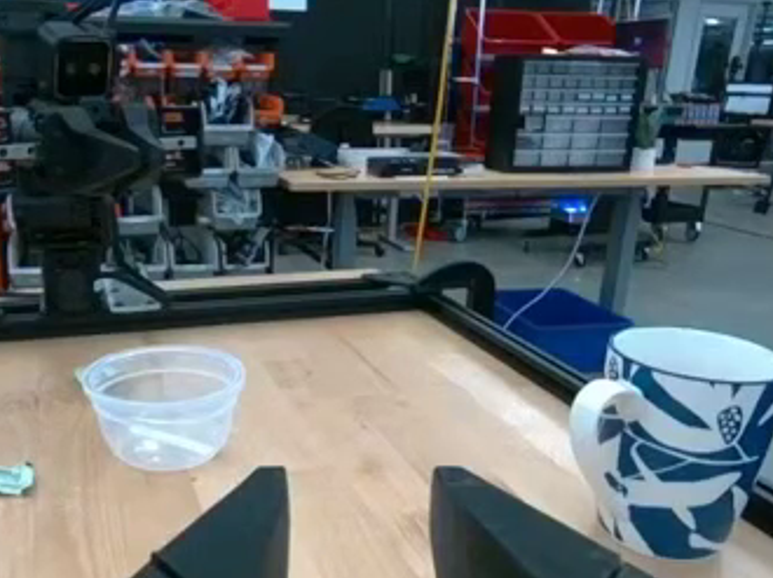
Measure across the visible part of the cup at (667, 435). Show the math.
Actual size ≈ 9.8 cm
Endpoints: (577, 400), (758, 472)
Apparent size = sqrt((758 - 577)^2 + (472 - 400)^2) = 195 px
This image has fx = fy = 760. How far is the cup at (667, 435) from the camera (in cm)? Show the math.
Distance = focal length * actual size / apparent size = 760 * 9.8 / 195 = 38.2 cm
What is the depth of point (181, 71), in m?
2.06
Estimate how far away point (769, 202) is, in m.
5.39
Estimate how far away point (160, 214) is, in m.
2.16
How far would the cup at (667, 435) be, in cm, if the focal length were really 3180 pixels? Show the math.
Distance = focal length * actual size / apparent size = 3180 * 9.8 / 195 = 159.8 cm
